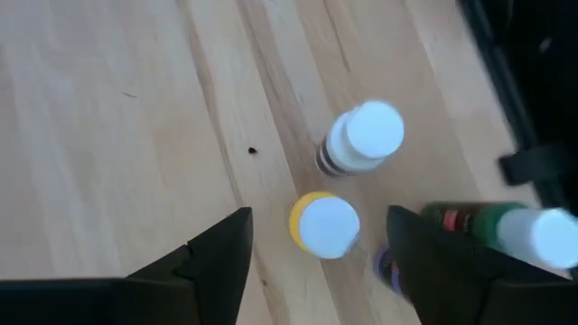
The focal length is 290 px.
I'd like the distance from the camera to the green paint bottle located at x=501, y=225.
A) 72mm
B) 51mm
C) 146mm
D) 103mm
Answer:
C
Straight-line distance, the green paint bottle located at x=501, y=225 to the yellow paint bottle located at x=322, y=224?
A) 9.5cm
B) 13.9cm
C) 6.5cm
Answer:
A
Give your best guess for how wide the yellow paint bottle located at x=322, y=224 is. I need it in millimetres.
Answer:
27mm.
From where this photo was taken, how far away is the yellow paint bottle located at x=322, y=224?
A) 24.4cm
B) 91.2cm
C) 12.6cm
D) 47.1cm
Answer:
C
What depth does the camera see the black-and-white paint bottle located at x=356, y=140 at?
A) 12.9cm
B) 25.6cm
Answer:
A
